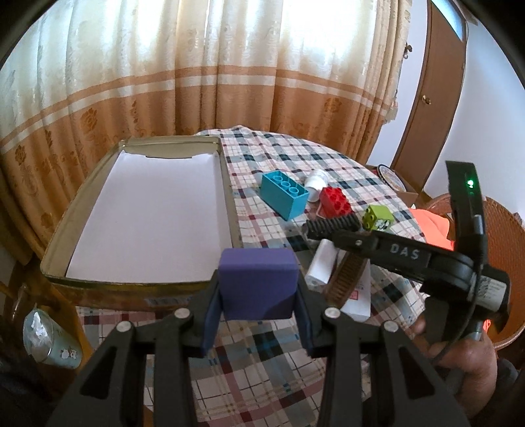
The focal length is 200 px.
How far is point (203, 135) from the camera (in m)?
0.426
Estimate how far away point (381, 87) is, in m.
0.605
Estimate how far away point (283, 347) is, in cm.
14.5
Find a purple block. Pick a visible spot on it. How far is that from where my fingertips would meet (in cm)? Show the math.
Where the fingertips would meet: pixel (256, 277), depth ≈ 13.1 cm
Purple block: pixel (258, 279), depth ≈ 9.3 cm
Forward = object depth - fingertip depth = 9.3 - 13.1 = -3.8 cm
Right of the fingertips ≈ 0.1 cm
Down from the fingertips ≈ -0.9 cm
Straight-line distance = sqrt(forward^2 + right^2 + down^2) = sqrt((-3.8)^2 + 0.1^2 + (-0.9)^2) = 3.9 cm
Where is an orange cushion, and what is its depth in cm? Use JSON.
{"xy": [425, 221], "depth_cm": 47.6}
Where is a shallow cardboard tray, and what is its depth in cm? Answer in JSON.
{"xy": [101, 289], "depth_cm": 11.4}
